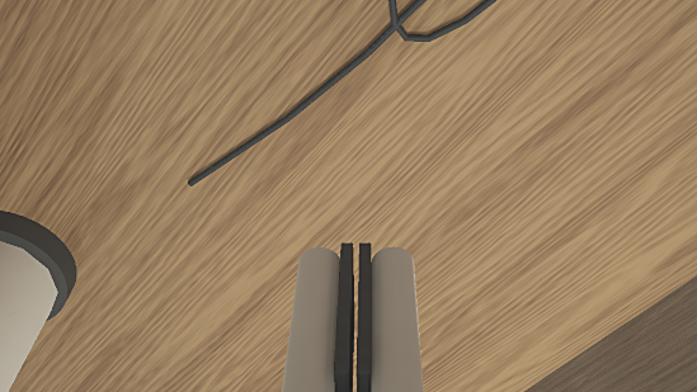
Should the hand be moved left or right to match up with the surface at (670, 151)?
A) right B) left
A
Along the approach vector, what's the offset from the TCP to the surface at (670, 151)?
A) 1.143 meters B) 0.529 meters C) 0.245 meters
C
